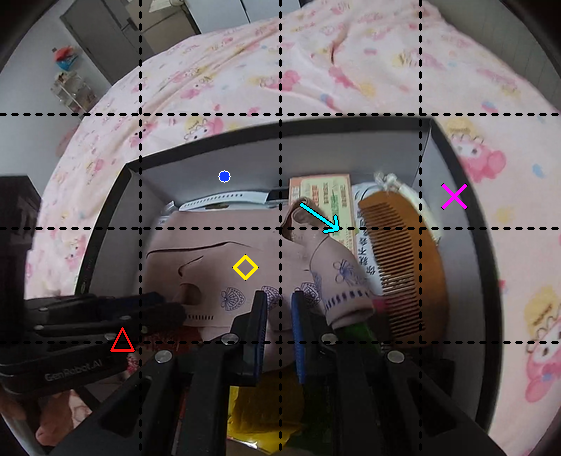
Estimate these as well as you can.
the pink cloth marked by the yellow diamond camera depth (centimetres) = 15.3
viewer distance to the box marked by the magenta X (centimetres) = 10.7
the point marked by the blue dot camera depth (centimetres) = 20.0
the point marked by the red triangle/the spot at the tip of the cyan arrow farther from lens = spot at the tip of the cyan arrow
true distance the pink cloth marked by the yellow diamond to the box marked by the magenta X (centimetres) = 15.4
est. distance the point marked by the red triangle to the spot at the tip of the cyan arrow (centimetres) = 15.9
